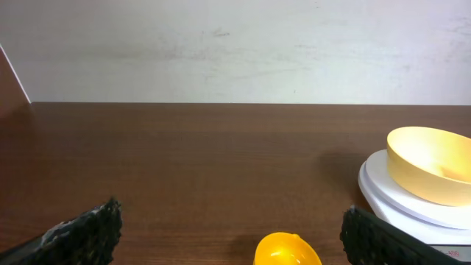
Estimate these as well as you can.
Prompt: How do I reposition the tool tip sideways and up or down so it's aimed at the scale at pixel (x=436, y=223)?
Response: Right: 22.6 cm; down: 13.7 cm.

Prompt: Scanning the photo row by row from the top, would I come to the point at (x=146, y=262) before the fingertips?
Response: No.

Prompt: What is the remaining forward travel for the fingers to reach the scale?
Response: 12.4 cm.

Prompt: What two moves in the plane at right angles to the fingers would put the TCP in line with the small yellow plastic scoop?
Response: Right: 5.0 cm; down: 14.6 cm.

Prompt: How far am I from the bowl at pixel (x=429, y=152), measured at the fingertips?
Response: 36.8 cm.

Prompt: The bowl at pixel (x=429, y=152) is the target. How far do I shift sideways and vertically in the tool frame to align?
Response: Right: 27.6 cm; down: 10.1 cm.

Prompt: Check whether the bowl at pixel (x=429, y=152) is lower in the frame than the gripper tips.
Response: No.

